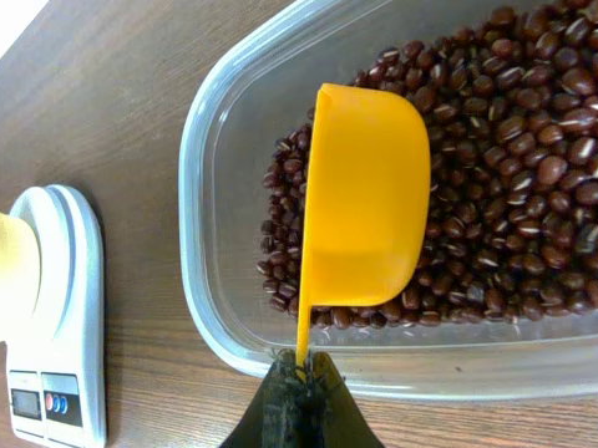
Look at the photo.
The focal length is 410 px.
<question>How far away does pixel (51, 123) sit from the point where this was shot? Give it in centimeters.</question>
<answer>44.6 cm</answer>
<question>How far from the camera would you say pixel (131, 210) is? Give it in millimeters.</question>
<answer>323 mm</answer>
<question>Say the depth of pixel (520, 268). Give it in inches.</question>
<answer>4.6 in</answer>
